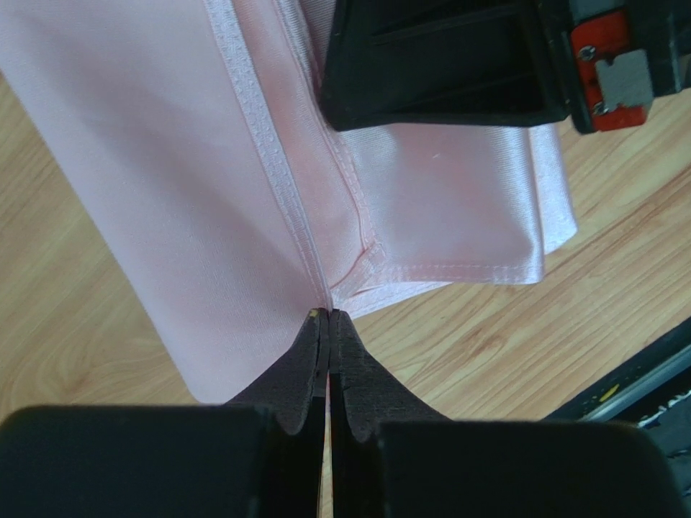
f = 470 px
Quick one: depth of the surface at (x=95, y=89)? Tell me briefly.
About 14.6cm from the camera.
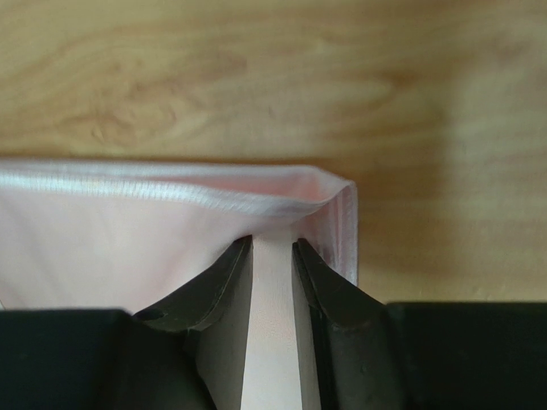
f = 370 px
Quick one: depth of the surface at (x=457, y=129)? Tell me briefly.
About 11.5cm from the camera.
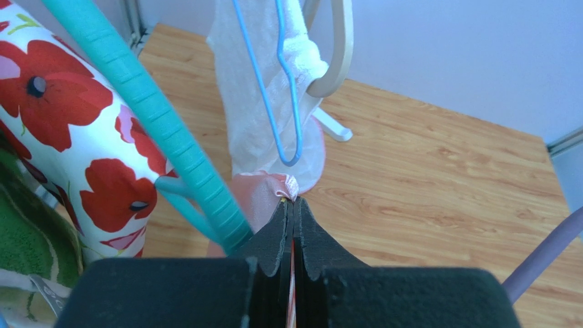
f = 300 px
Quick one: depth of the surface at (x=202, y=20)? Tell me briefly.
About 66.4cm from the camera.
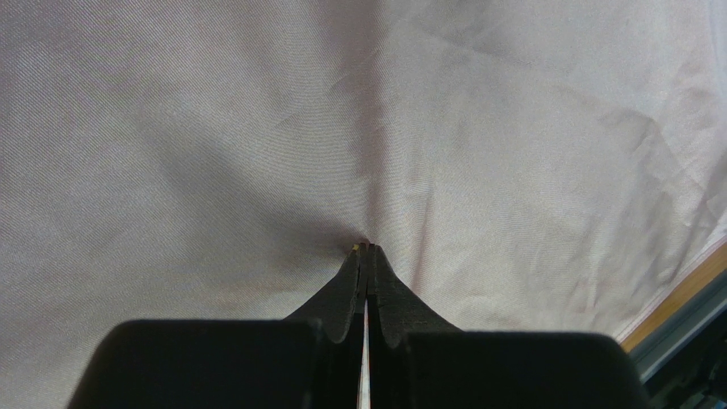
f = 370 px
Quick one: depth of the surface at (x=182, y=231)? Tell me briefly.
About 12.2cm from the camera.
